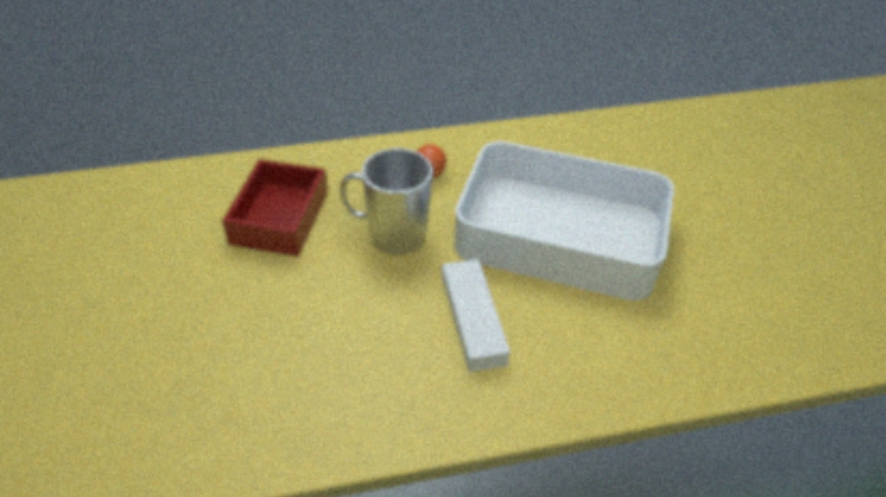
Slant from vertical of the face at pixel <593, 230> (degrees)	90
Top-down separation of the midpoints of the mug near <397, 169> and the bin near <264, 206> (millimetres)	187
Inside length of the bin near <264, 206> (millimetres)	130
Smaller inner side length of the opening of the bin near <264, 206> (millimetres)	95
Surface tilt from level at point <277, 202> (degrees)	0
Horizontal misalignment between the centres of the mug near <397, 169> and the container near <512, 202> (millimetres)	244
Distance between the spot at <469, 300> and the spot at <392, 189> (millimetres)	225
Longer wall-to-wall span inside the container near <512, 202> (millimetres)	282
